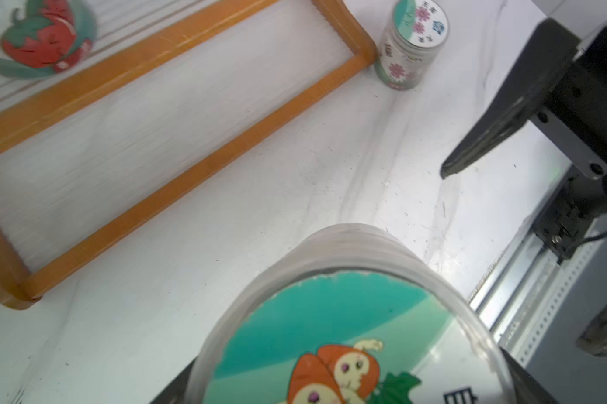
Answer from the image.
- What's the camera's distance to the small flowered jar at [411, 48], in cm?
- 36.5 cm.
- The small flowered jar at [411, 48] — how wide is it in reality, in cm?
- 7.2 cm.
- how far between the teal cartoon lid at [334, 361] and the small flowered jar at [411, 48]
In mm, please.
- 372 mm.
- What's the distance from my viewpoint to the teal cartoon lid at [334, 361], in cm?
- 6.6 cm.
